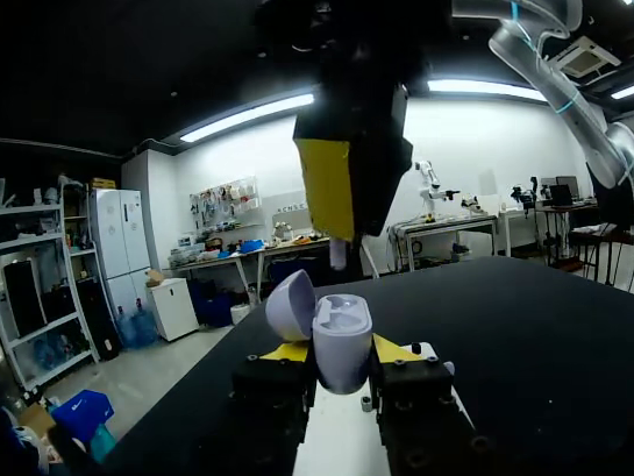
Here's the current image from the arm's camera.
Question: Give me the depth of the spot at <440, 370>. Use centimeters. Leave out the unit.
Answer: 6.5

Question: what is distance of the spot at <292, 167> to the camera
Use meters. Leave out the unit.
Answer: 3.127

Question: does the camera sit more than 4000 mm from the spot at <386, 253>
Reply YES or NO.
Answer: NO.

